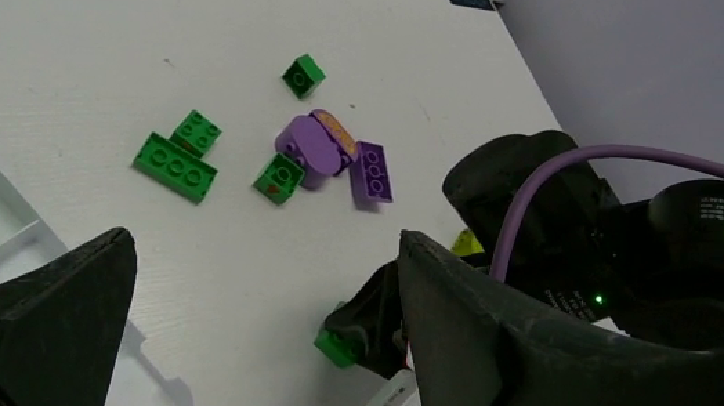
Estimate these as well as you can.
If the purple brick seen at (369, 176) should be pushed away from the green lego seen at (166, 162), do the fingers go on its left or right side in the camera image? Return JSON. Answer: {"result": "left"}
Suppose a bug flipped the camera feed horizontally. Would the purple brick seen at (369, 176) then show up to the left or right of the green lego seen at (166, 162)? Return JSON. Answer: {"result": "left"}
